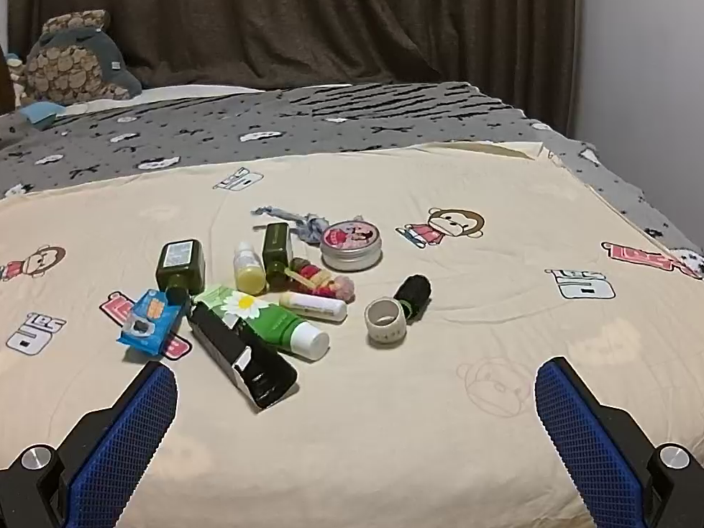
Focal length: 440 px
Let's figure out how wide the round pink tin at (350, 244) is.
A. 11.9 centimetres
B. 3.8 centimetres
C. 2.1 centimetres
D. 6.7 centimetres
D.
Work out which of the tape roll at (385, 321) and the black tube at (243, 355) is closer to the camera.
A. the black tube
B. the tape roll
A.
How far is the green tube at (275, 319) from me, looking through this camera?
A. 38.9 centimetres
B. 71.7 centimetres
A.
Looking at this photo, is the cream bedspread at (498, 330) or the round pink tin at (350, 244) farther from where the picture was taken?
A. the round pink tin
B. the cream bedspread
A.
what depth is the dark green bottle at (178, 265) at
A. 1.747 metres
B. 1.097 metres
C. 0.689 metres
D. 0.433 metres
D.
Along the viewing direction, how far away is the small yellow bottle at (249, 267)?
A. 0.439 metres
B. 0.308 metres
A.
